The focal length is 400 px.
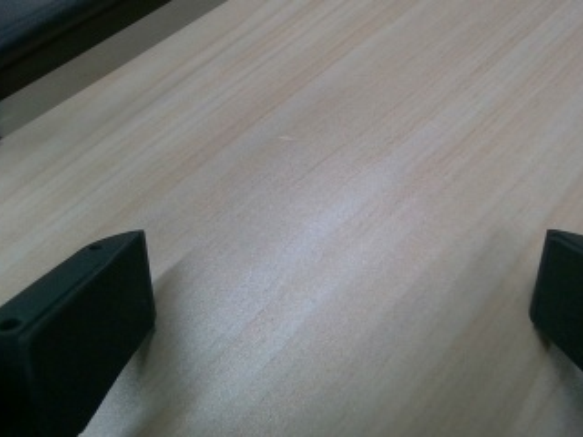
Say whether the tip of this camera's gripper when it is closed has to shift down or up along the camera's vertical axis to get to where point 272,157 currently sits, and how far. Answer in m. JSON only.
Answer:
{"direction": "up", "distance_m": 0.031}

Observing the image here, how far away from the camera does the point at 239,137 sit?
0.156m

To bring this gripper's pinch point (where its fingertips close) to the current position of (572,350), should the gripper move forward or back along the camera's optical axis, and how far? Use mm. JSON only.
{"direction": "back", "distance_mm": 30}

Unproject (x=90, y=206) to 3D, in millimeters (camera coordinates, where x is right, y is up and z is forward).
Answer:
(-70, 4, 140)

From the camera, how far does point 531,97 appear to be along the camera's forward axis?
159 mm

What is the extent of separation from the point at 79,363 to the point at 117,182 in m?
0.090

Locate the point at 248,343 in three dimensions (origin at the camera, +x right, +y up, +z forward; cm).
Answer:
(-1.3, -3.7, 11.9)

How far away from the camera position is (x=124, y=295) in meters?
0.082

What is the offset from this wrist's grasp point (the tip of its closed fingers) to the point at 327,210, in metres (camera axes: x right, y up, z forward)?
(0.000, 0.010, 0.025)

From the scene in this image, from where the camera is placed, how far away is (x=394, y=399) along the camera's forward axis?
10.7cm

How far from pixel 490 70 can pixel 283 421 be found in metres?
0.160

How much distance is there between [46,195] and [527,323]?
0.166m

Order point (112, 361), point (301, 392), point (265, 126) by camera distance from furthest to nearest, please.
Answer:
point (265, 126) > point (301, 392) > point (112, 361)

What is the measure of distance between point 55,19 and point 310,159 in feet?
0.369

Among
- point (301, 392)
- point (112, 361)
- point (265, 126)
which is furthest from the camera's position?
point (265, 126)

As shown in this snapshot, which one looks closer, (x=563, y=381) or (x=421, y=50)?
(x=563, y=381)

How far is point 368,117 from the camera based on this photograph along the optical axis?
0.518ft

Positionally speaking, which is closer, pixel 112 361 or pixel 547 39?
pixel 112 361

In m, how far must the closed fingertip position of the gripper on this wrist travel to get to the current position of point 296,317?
0.027

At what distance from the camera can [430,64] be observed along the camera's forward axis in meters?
0.170

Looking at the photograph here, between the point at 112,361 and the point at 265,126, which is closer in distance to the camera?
the point at 112,361

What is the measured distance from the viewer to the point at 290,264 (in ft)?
0.427

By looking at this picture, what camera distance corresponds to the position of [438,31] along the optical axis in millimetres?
179

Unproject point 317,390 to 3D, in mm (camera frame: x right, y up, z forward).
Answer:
(7, -48, 109)

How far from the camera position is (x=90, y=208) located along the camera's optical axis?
0.140 metres

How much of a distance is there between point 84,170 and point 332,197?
92 millimetres

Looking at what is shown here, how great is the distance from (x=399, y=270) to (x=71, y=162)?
12.5 cm
